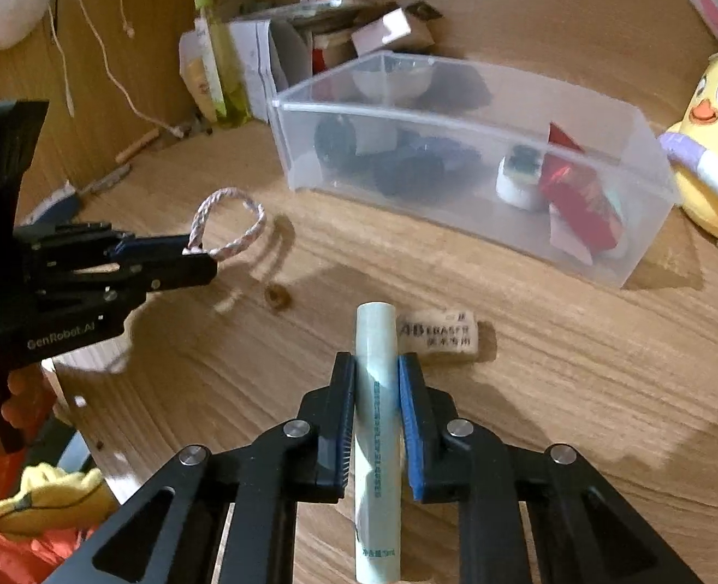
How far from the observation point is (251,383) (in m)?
0.154

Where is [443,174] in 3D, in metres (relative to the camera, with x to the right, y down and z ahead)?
(0.048, -0.066, 0.179)

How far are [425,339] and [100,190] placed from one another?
1.485 ft

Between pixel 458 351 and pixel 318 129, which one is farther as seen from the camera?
pixel 318 129

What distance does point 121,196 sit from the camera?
0.313 meters

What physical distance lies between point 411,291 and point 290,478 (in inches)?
5.12

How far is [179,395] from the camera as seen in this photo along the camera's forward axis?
5.97 inches

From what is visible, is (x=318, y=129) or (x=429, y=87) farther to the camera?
(x=429, y=87)

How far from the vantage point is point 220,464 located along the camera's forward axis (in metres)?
0.067

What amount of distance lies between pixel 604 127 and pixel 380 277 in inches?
9.49

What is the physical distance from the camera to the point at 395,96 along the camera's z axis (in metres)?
0.306

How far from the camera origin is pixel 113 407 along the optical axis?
0.147 m

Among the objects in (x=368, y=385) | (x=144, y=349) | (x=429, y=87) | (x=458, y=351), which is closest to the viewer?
(x=368, y=385)

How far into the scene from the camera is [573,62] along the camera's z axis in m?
0.248

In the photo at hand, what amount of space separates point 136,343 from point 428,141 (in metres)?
0.210

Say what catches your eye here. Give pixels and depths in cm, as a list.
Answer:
- pale green tube [375,442]: 10.0 cm

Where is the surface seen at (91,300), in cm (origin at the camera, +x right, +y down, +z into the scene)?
(-11.1, 0.4, 10.7)

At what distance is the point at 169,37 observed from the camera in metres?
0.340
